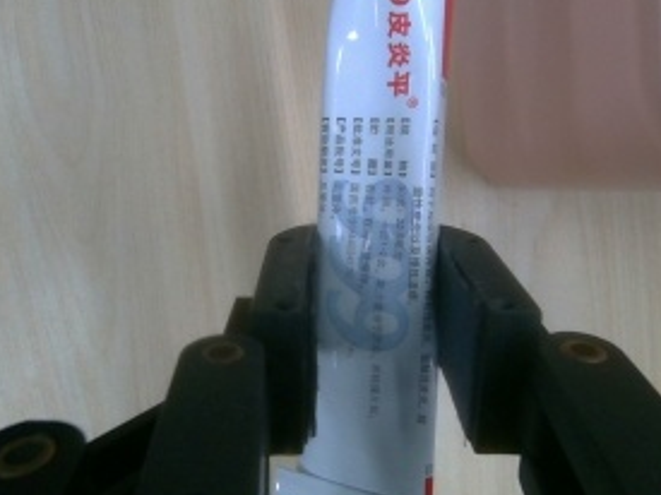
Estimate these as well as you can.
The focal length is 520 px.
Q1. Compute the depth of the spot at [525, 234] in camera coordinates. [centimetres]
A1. About 21.7 centimetres

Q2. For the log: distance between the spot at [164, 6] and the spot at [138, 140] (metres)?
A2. About 0.051 metres

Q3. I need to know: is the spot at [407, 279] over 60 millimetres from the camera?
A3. Yep

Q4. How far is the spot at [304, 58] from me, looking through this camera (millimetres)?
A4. About 199 millimetres

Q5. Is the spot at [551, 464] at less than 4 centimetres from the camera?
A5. Nope

